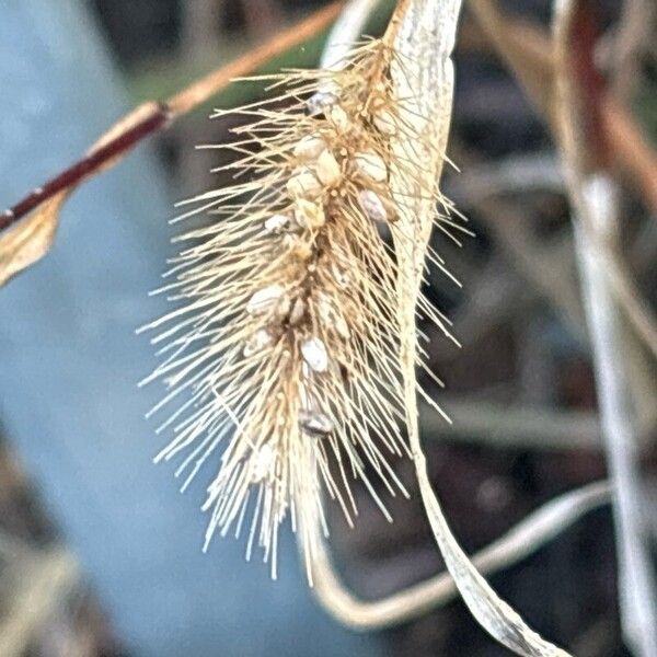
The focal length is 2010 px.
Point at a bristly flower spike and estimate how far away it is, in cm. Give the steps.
Position in the image: (296, 311)
Edges: (274, 574), (353, 53)
Span in the image = √((353 - 274)² + (574 - 53)²) = 527 px
Real span ≈ 2.7 cm
Depth = focal length · real span / span in the image = 2010 · 2.7 / 527 = 10.3 cm
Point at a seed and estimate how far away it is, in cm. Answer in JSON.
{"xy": [333, 318], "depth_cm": 10.0}
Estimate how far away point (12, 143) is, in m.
0.14
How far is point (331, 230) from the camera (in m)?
0.10
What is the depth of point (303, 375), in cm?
10.1
